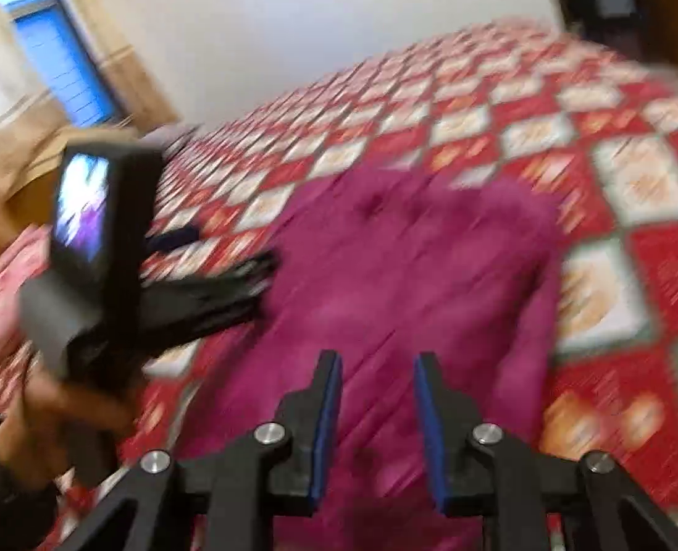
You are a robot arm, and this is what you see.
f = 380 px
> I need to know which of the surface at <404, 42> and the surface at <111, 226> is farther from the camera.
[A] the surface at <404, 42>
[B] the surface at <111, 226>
[A]
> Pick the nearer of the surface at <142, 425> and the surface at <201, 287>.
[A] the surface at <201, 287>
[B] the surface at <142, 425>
[A]
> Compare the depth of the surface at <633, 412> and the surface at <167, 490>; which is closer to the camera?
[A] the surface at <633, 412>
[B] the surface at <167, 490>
[B]
